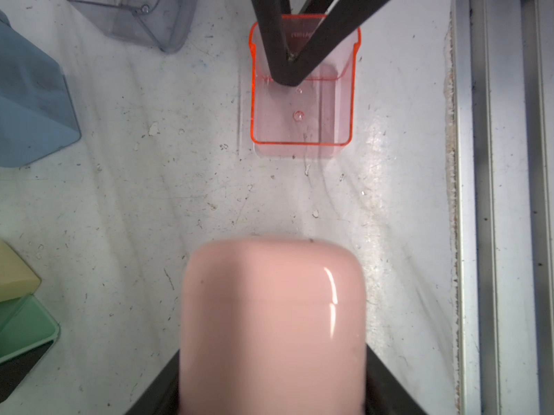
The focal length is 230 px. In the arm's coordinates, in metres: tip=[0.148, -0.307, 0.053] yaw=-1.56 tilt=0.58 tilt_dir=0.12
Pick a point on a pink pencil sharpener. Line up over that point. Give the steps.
Pink pencil sharpener: at (273, 315)
Going straight down, the gripper lands at: (265, 340)
Offset right in the image ≈ 0.005 m
Offset up in the image ≈ 0.022 m
Image right, in the arm's axes = (cos(yaw), sin(yaw)) = (cos(-1.56), sin(-1.56)) = (0.011, -1.000)
Image up, in the arm's axes = (-sin(yaw), cos(yaw)) = (1.000, 0.011)
Move = offset right × image right + offset up × image up = 0.005 × (0.011, -1.000) + 0.022 × (1.000, 0.011) = (0.022, -0.005) m
New position = tip + move = (0.148, -0.307) + (0.022, -0.005) = (0.170, -0.312) m
Distance to move = √(0.022² + (-0.005)²) = 0.023 m
Lined up to begin with (within 0.02 m)? 0.023 ≥ 0.02, so no
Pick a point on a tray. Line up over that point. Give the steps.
Tray: at (302, 122)
Going straight down, the gripper lands at: (265, 340)
Offset right in the image ≈ 0.021 m
Offset up in the image ≈ 0.104 m
Image right, in the arm's axes = (cos(yaw), sin(yaw)) = (cos(-1.56), sin(-1.56)) = (0.011, -1.000)
Image up, in the arm's axes = (-sin(yaw), cos(yaw)) = (1.000, 0.011)
Move = offset right × image right + offset up × image up = 0.021 × (0.011, -1.000) + 0.104 × (1.000, 0.011) = (0.104, -0.020) m
New position = tip + move = (0.148, -0.307) + (0.104, -0.020) = (0.252, -0.327) m
Distance to move = √(0.104² + (-0.020)²) = 0.106 m
Lined up to begin with (within 0.02 m)? 0.106 ≥ 0.02, so no
